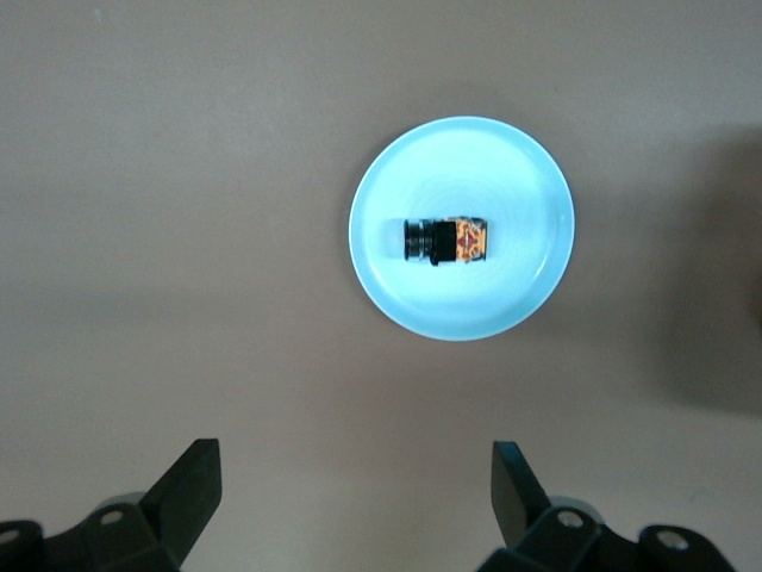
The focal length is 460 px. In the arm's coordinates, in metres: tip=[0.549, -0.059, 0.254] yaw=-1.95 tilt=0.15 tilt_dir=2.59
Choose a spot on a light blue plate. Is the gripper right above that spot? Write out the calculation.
Light blue plate: at (480, 167)
Where the gripper would land: (379, 296)
Error right in the image ≈ 0.086 m
Error up in the image ≈ 0.106 m
Image right, in the arm's axes = (cos(yaw), sin(yaw)) = (cos(-1.95), sin(-1.95)) = (-0.370, -0.929)
Image up, in the arm's axes = (-sin(yaw), cos(yaw)) = (0.929, -0.370)
Move = error right × image right + error up × image up = 0.086 × (-0.370, -0.929) + 0.106 × (0.929, -0.370) = (0.067, -0.119) m
Target = tip + move = (0.549, -0.059) + (0.067, -0.119) = (0.616, -0.178) m
Length of the move = √(0.067² + (-0.119)²) = 0.137 m
Lined up (within 0.02 m)? 0.137 ≥ 0.02, so no
